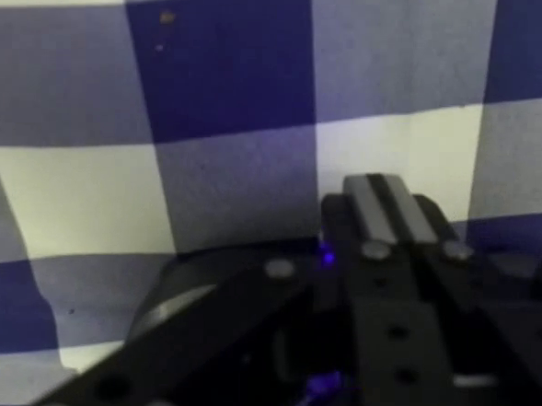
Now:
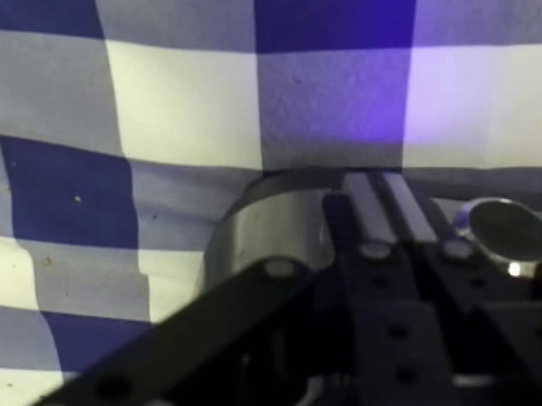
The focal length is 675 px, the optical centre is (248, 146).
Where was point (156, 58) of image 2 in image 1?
[48, 160]
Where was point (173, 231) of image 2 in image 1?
[92, 323]
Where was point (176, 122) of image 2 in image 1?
[80, 219]
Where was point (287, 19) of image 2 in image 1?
[181, 108]
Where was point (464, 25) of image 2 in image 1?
[367, 98]
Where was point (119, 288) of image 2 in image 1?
[47, 381]
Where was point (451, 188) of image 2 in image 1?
hidden
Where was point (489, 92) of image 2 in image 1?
[401, 158]
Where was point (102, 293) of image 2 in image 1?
[30, 387]
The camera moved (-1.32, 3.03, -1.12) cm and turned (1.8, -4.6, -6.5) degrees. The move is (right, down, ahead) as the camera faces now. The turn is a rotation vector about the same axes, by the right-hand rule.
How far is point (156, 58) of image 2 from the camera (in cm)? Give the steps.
Match in image 1: (48, 160)
Lens distortion: small
Without the rotation = (48, 160) rotated by (-1.8, 4.6, 6.5) degrees = (104, 161)
Disparity in y = 161 - 58 = 103 px
Pixels from centre = 161 - 146 = 15 px
Depth = (focal length * move down - pixels from centre * move ahead) / disparity = (675 * 3.03 - 15 * (-1.12)) / 103 = (2045.25 - (-16.8)) / 103 = 2062.05 / 103 = 20.0 cm
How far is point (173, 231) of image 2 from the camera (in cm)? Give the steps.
Match in image 1: (92, 323)
Lens distortion: small
Without the rotation = (92, 323) rotated by (-1.8, 4.6, 6.5) degrees = (127, 327)
Disparity in y = 327 - 231 = 96 px
Pixels from centre = 327 - 146 = 181 px
Depth = (focal length * move down - pixels from centre * move ahead) / disparity = (675 * 3.03 - 181 * (-1.12)) / 96 = (2045.25 - (-202.72)) / 96 = 2247.97 / 96 = 23.4 cm
